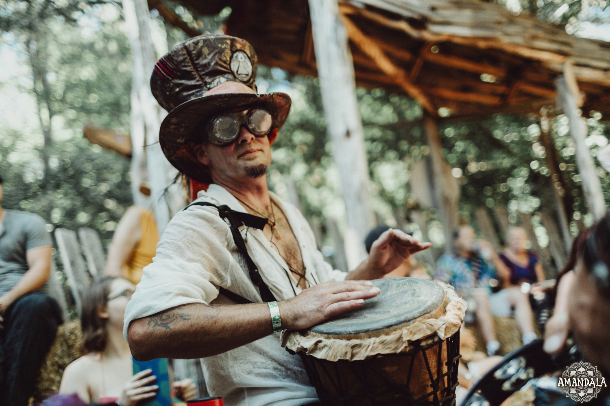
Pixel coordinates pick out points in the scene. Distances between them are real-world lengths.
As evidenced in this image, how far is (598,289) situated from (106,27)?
1067cm

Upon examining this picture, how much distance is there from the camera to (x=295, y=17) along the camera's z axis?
573 centimetres

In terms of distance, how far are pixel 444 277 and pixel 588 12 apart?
171 inches

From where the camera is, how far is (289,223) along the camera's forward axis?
6.66ft

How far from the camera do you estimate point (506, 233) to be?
6.14 meters

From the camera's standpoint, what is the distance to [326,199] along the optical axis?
34.7 ft

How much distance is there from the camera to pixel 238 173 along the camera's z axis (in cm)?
177

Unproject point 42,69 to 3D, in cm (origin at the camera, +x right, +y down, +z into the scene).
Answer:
(-617, -314, 876)

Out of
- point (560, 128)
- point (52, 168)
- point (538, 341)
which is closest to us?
point (538, 341)

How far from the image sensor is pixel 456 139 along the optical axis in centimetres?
930

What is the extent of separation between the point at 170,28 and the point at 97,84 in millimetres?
3455

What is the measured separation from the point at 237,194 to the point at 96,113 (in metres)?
9.31

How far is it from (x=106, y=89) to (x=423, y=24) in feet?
26.8

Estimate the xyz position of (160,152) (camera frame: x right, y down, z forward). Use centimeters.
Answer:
(-124, -44, 320)

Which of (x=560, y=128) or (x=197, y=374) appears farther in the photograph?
(x=560, y=128)

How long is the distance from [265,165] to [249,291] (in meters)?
0.65

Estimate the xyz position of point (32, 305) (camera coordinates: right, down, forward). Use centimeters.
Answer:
(-189, 71, 259)

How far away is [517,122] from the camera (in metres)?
8.49

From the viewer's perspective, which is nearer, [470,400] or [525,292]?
[470,400]

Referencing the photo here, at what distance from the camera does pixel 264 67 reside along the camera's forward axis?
31.3 feet

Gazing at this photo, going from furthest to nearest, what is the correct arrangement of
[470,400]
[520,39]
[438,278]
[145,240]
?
[438,278]
[520,39]
[145,240]
[470,400]

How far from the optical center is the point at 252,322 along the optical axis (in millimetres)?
1250
